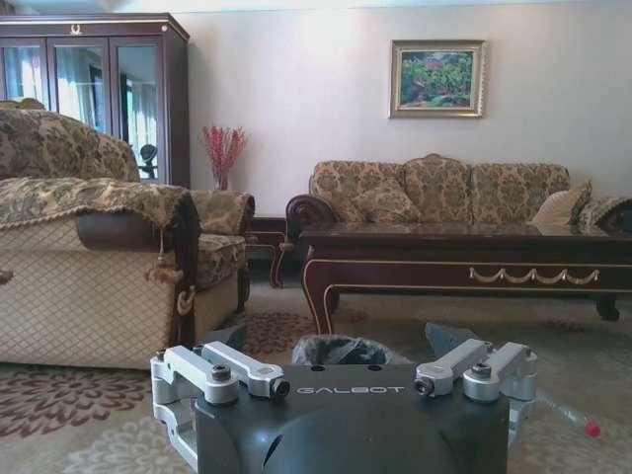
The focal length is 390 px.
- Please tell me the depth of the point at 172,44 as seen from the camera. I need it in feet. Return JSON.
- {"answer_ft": 10.1}
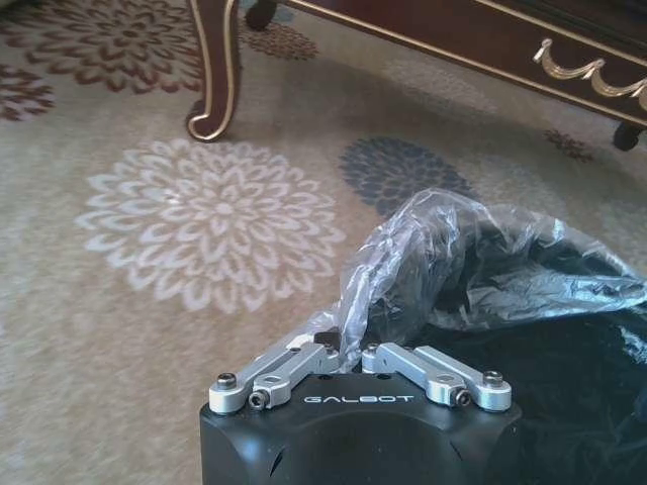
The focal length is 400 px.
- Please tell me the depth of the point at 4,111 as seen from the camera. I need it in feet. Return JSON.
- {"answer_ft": 2.3}
